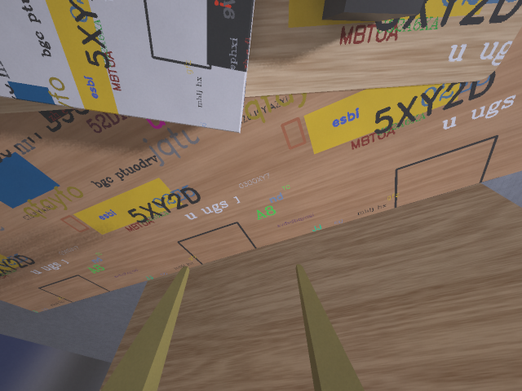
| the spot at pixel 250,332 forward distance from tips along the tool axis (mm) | 89 |
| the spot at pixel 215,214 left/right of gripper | left |
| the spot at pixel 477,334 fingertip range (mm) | 405 |
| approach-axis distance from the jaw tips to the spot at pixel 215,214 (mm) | 117 |
